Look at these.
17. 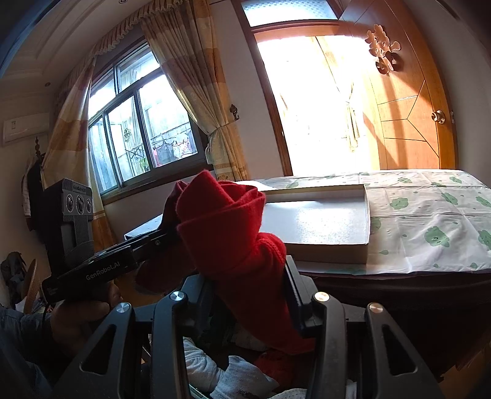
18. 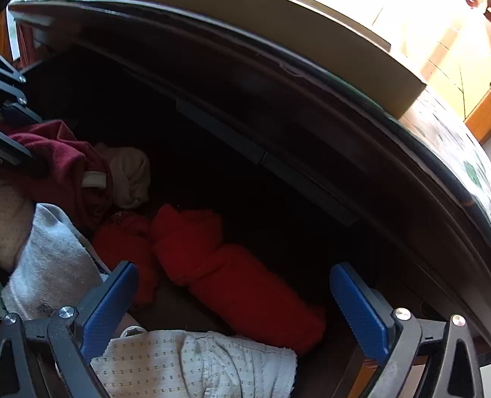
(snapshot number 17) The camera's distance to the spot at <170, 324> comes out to 6.1cm.
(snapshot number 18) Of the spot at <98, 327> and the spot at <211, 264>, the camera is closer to the spot at <98, 327>.
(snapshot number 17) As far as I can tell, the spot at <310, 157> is 274.5cm from the camera.
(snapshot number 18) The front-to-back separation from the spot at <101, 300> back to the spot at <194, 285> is 12.0cm.
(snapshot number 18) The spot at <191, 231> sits 20.9cm from the camera.
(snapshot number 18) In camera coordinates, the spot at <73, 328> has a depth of 5.2cm.
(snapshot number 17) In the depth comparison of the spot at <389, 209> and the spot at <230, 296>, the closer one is the spot at <230, 296>.
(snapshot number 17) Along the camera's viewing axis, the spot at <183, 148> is 147.2cm out.
